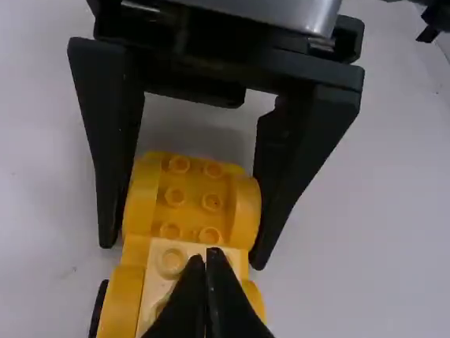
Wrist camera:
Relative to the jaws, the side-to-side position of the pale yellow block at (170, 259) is 0.5 inches left.
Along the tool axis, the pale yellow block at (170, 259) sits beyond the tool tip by 0.3 inches.
